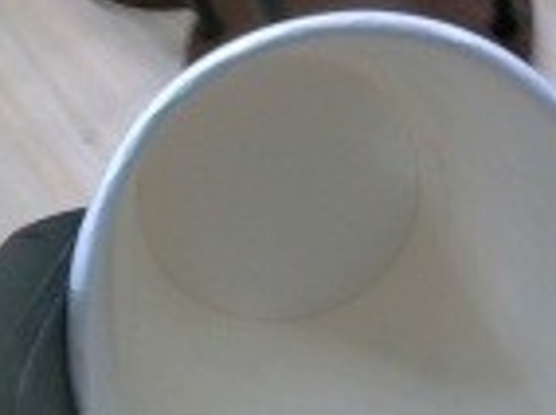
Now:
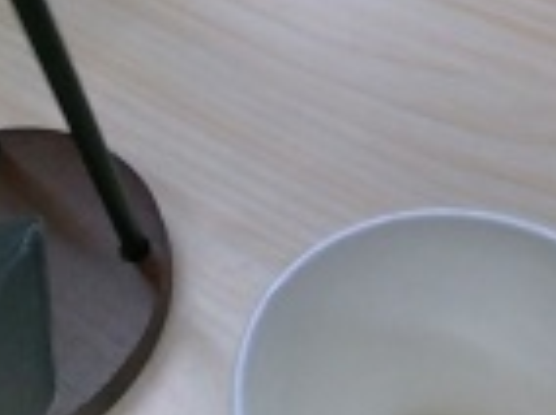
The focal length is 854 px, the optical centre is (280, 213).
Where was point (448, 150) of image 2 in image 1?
out of view
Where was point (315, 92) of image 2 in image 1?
out of view
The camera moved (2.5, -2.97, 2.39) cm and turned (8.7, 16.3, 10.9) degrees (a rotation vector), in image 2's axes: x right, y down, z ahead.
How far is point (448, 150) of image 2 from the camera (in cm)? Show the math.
In image 1: out of view, so can't triangulate
Estimated depth ≈ 25.9 cm
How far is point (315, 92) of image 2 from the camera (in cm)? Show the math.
In image 1: out of view, so can't triangulate
Estimated depth ≈ 27.7 cm
